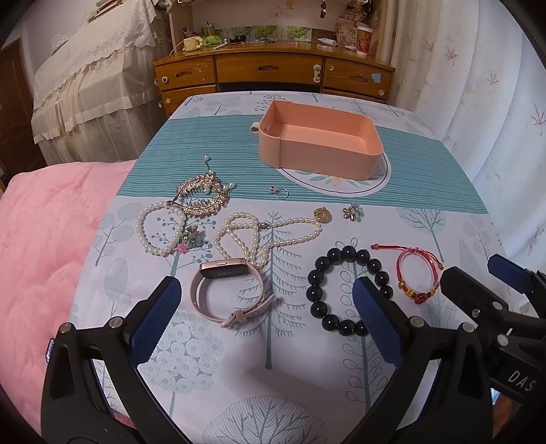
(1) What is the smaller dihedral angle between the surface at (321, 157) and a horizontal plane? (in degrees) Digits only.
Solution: 88
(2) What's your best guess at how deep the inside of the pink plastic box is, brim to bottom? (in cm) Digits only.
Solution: 4.6
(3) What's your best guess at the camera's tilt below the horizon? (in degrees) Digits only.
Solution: 55
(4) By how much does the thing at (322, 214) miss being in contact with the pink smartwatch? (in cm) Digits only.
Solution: 9.1
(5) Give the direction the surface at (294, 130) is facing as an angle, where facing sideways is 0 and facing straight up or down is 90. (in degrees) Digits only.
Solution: 87
